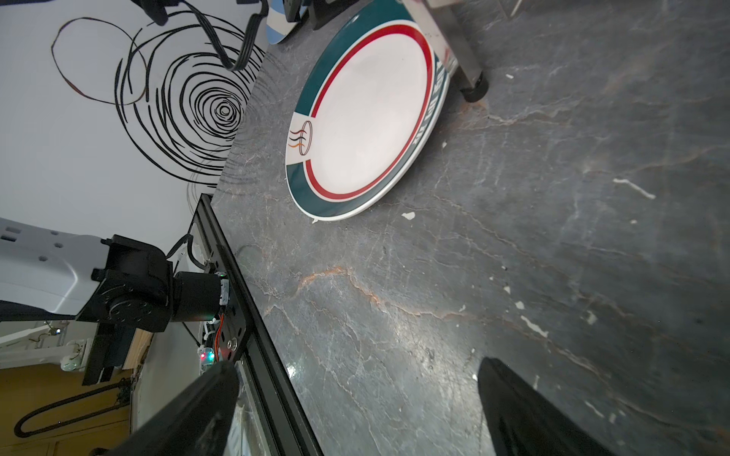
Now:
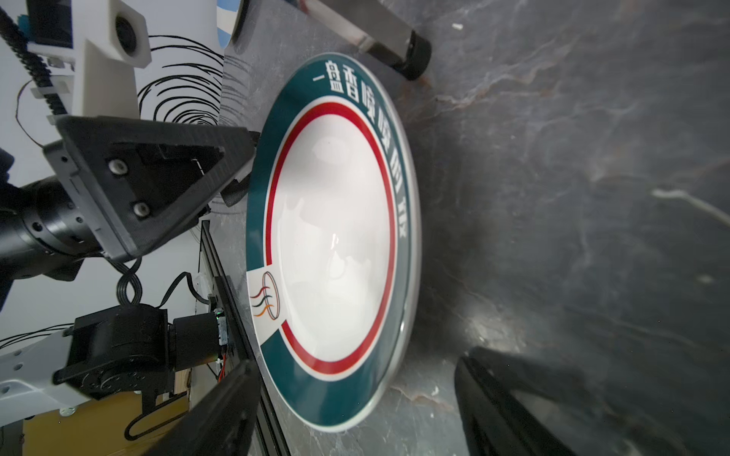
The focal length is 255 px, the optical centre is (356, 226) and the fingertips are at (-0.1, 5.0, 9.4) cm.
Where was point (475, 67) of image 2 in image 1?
[518, 102]
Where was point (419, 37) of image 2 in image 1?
[483, 77]
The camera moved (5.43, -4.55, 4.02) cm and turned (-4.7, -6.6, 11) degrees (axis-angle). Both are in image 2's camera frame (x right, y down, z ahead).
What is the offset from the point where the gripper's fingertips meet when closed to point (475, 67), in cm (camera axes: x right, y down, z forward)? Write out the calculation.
Same point in image 1: (518, 102)
Lens distortion: small
Corrected for the turn = (518, 102) rotated by (4.7, 6.6, -11) degrees = (539, 27)
Disparity in x = 539 - 475 = 64 px
Pixels from centre = 539 - 356 = 183 px
Depth = (focal length * move right - pixels from centre * move ahead) / disparity = (255 * 5.43 - 183 * 4.02) / 64 = (1384.65 - 735.66) / 64 = 648.99 / 64 = 10.1 cm
Right of the camera ≈ 4.7 cm
Down from the camera ≈ -5.9 cm
From the fingertips = (right, down, depth) - fingertips = (4.7, -5.9, 10.1) - (-0.1, 5.0, 9.4) = (4.8, -10.9, 0.7) cm
Between the fingers? no
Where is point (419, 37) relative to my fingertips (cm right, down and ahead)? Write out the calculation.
Same point in image 1: (483, 77)
Lens distortion: small
Corrected for the turn = (483, 77) rotated by (4.7, 6.6, -11) degrees = (493, 9)
Disparity in x = 493 - 419 = 74 px
Pixels from centre = 493 - 356 = 137 px
Depth = (focal length * move right - pixels from centre * move ahead) / disparity = (255 * 5.43 - 137 * 4.02) / 74 = (1384.65 - 550.74) / 74 = 833.91 / 74 = 11.3 cm
Right of the camera ≈ 2.8 cm
Down from the camera ≈ -7.9 cm
From the fingertips = (right, down, depth) - fingertips = (2.8, -7.9, 11.3) - (-0.1, 5.0, 9.4) = (2.9, -12.9, 1.9) cm
Between the fingers? no
